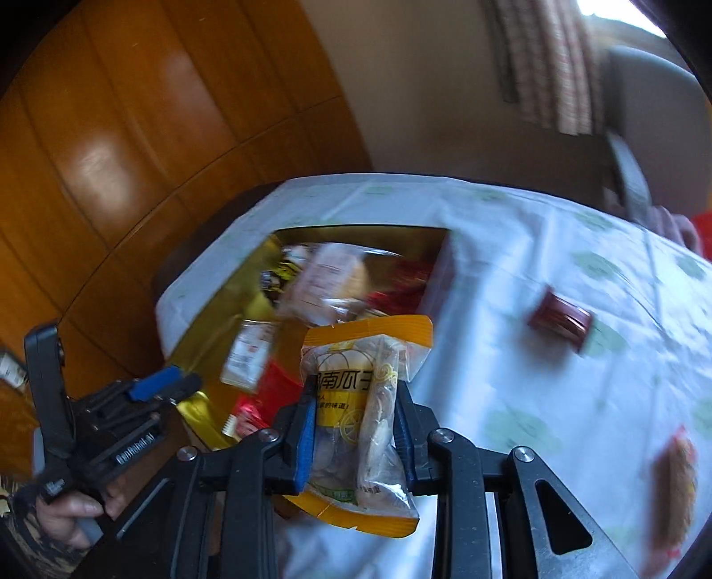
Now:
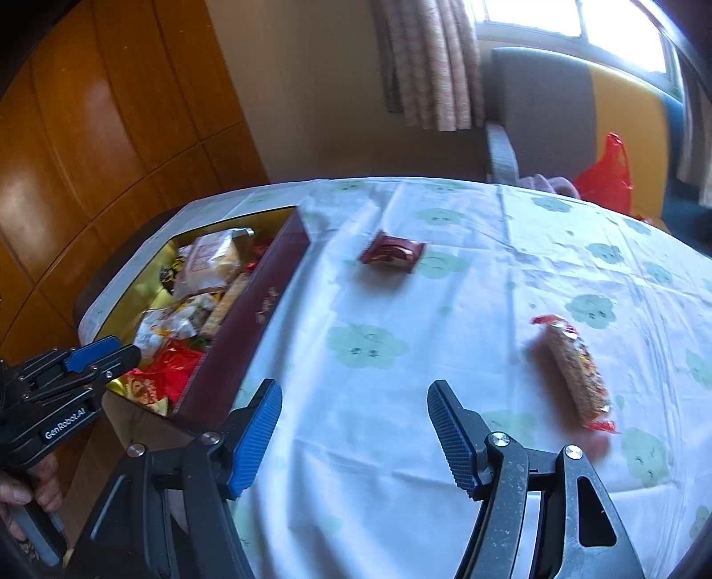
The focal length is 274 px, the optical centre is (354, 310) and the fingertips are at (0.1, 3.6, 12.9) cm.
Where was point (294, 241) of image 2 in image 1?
[444, 275]
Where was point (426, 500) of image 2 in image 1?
out of view
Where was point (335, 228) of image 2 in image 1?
[487, 261]
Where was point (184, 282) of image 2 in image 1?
[298, 307]
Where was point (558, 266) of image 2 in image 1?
[693, 359]
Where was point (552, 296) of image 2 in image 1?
[683, 397]
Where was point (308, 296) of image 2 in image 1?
[463, 359]
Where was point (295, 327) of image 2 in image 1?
[448, 403]
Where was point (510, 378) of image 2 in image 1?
[633, 494]
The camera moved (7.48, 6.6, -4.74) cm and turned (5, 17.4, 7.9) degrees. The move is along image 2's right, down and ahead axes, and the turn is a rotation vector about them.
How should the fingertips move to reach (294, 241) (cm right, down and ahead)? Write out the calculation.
In image 1: (444, 275)
Lens distortion: too large to triangulate
Depth ~ 30.4 cm
Right of the camera ~ -6.9 cm
Down from the camera ~ -8.0 cm
From the fingertips = (right, down, depth) - fingertips = (-6.9, -8.0, 30.4) - (0.1, 3.6, 12.9) = (-7.0, -11.6, 17.5) cm
Between the fingers? no
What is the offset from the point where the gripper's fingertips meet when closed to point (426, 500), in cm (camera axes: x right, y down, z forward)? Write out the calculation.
In image 1: out of view, so can't triangulate
Depth ~ 13.6 cm
Right of the camera ~ 4.5 cm
Down from the camera ~ 11.8 cm
From the fingertips = (right, down, depth) - fingertips = (4.5, 11.8, 13.6) - (0.1, 3.6, 12.9) = (4.4, 8.2, 0.7) cm
Between the fingers? no
